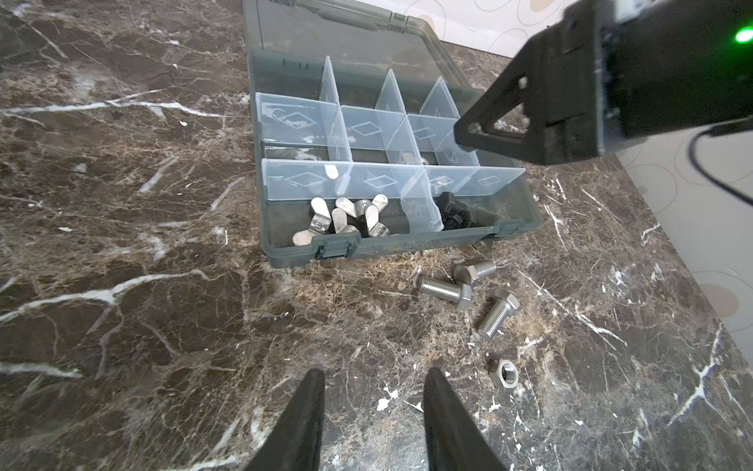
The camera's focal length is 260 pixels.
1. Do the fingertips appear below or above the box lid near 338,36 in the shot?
below
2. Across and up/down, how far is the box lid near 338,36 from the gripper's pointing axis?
0.051 m left, then 0.154 m up
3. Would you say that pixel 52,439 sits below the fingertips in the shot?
yes
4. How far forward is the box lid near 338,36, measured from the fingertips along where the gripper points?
0.403 m
